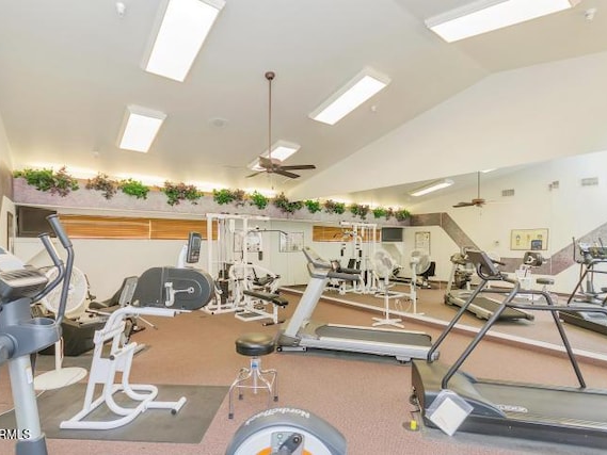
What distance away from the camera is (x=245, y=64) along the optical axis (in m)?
3.95

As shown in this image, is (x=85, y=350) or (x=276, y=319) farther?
(x=276, y=319)

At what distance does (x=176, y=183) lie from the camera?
6.91 meters

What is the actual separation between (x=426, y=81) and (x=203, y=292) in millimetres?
4325

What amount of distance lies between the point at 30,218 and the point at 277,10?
500cm

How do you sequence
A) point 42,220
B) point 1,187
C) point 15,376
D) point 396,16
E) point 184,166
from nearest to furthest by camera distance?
point 15,376 < point 396,16 < point 1,187 < point 42,220 < point 184,166

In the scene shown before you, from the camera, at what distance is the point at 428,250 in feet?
22.7

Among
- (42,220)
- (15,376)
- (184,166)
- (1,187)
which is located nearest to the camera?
(15,376)

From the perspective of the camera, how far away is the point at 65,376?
3.26 meters

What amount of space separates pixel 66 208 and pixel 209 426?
531 centimetres

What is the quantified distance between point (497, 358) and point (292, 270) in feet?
19.5

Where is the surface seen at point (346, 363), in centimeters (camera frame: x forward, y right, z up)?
(376, 47, -153)

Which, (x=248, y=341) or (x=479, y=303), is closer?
(x=248, y=341)

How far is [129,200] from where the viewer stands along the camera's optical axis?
254 inches

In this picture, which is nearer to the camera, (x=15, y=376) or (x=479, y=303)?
(x=15, y=376)

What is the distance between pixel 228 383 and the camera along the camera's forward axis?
322cm

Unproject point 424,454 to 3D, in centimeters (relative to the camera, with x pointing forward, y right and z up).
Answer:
(222, 79, -149)

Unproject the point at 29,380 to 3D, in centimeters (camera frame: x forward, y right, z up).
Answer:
(139, -116, -65)

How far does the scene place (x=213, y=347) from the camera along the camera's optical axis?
424cm

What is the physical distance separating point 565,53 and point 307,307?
4.37 metres

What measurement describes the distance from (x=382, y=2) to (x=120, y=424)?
14.3 feet

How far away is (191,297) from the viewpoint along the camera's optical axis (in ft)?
7.61

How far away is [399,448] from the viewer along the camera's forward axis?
89.5 inches
